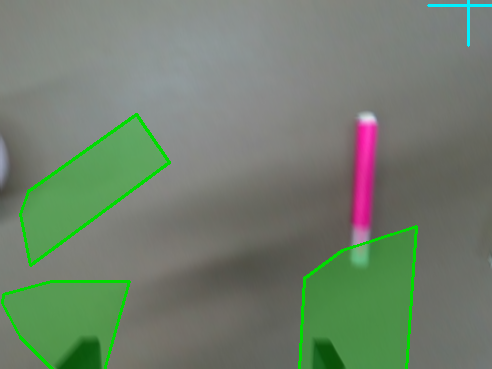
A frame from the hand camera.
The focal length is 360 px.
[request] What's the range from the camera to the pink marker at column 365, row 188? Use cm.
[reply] 30.5
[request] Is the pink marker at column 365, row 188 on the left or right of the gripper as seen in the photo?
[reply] right
